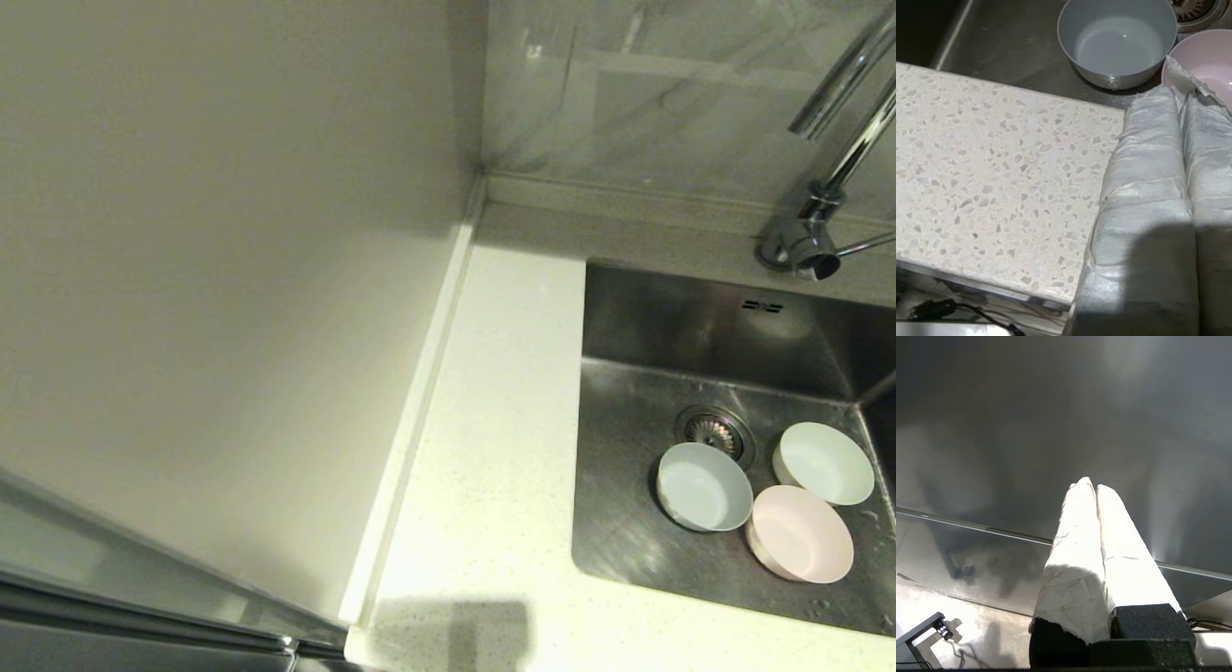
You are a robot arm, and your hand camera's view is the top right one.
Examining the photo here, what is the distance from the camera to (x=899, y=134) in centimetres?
24.3

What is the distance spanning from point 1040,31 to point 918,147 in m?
0.328

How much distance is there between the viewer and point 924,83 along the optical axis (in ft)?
0.828

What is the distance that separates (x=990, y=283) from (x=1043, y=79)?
324mm

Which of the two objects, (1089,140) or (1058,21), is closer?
(1089,140)

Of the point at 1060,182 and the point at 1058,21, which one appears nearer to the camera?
the point at 1060,182

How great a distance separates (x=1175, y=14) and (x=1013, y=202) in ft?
1.251

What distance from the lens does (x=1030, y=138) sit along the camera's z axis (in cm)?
23.1

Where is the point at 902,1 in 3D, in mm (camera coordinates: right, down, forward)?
(-148, -154, 466)

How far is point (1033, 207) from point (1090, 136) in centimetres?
4.2

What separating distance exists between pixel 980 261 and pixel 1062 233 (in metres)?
0.039

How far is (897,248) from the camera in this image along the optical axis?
0.756ft

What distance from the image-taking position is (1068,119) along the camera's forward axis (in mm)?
232

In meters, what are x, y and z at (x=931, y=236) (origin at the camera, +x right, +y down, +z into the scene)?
(-0.059, 0.030, 0.233)

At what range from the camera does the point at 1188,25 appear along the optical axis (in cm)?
51.3

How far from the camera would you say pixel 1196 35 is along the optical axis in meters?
0.463

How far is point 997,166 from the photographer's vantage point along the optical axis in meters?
0.228

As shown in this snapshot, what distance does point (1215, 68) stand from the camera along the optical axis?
0.471 m

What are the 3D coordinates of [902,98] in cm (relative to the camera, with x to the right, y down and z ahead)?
(-7.8, -3.5, 25.1)

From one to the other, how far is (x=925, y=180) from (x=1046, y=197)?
0.056 m
